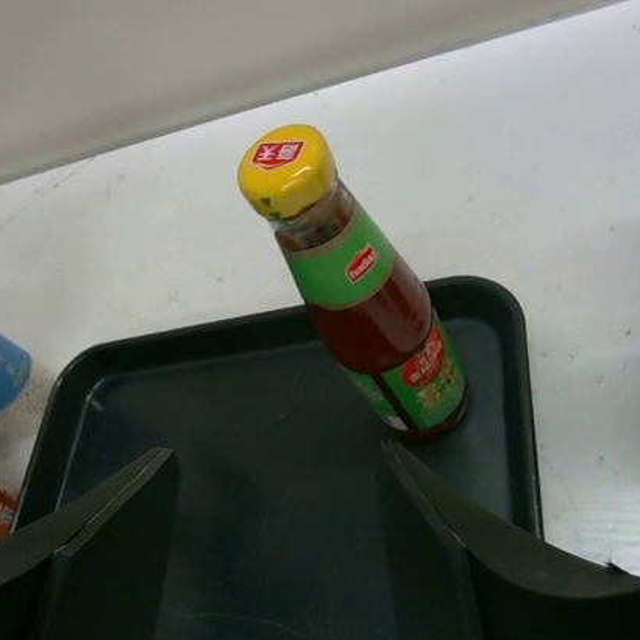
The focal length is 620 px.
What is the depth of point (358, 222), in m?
0.225
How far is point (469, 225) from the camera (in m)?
0.399
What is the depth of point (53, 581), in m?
0.077
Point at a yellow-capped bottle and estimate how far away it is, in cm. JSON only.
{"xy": [367, 303], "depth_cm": 24.4}
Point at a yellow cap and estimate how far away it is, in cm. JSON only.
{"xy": [288, 170], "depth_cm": 20.0}
